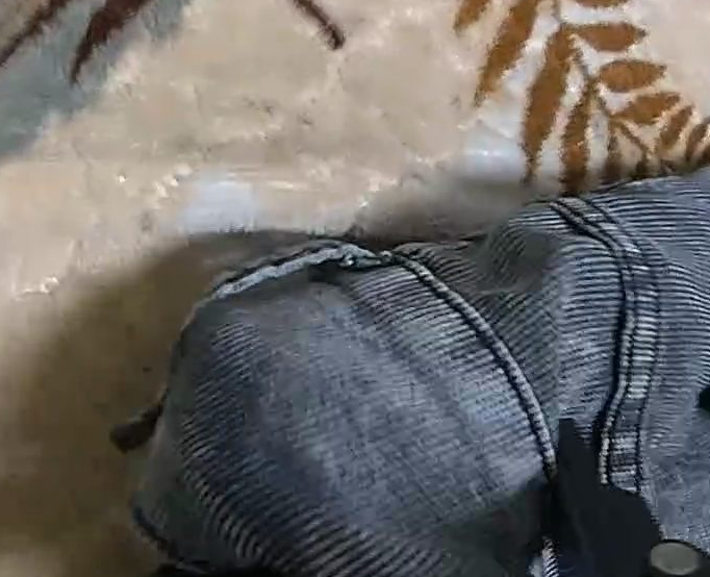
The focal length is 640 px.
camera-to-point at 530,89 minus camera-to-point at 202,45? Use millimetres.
50
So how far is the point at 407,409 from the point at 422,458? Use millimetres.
8
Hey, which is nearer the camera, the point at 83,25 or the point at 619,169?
point at 83,25
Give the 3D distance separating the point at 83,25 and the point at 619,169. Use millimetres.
164
